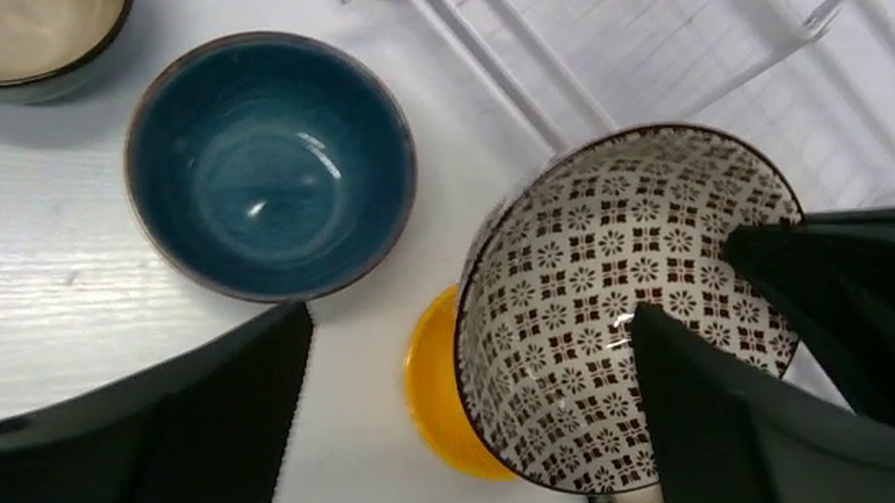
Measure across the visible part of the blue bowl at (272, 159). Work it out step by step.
True span ≈ 13.7 cm
Opposite edges: (127, 167), (415, 167)
Apparent span = 415 - 127 = 288 px
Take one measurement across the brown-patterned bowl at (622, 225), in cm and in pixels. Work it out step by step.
True span ≈ 11.4 cm
Opposite edges: (476, 431), (778, 172)
Apparent span = sqrt((778 - 476)^2 + (431 - 172)^2) = 398 px
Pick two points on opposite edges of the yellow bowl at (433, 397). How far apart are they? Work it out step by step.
True span ≈ 8.7 cm
Opposite edges: (422, 316), (471, 474)
Apparent span = sqrt((471 - 422)^2 + (474 - 316)^2) = 165 px
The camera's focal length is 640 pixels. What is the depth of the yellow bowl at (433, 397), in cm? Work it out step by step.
Distance = focal length * true span / apparent span = 640 * 8.7 / 165 = 33.7 cm
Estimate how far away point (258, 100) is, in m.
0.362
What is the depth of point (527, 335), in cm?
21.2
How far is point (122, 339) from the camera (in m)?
0.334
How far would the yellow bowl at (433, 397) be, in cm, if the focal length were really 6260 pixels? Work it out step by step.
Distance = focal length * true span / apparent span = 6260 * 8.7 / 165 = 330.1 cm
